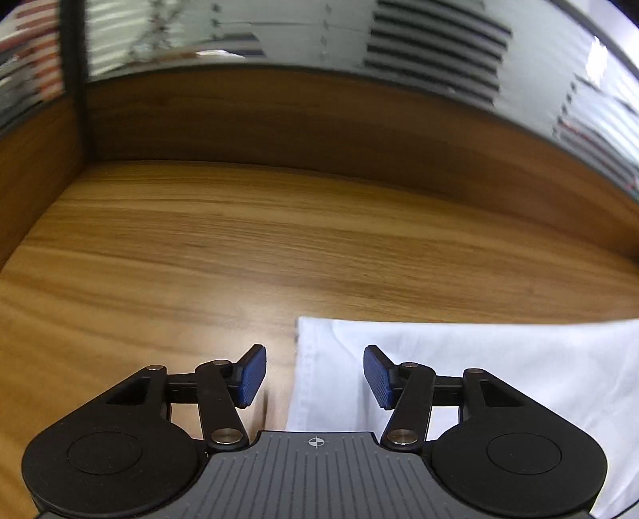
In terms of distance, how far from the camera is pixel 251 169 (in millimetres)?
311

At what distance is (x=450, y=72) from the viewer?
232 millimetres

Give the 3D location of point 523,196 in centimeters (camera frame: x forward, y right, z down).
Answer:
(31.6, 26.6, -9.7)

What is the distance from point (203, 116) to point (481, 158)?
318 millimetres

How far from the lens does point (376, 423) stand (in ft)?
0.50

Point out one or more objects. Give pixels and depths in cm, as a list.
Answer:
- wooden desk (200, 260): 22.0 cm

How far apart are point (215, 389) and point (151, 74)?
32.7 cm

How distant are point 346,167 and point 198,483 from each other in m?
0.32

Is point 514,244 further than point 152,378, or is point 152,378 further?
point 514,244

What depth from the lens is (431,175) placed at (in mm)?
317

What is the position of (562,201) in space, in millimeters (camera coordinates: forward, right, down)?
(312, 345, -98)

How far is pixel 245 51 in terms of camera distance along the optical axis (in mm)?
228

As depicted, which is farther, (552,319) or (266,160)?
(266,160)

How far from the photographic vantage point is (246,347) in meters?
0.18

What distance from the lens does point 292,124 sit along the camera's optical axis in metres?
0.28

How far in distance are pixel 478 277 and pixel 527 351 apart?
84 millimetres

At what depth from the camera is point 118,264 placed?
0.670ft

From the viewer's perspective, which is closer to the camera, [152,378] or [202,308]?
[152,378]
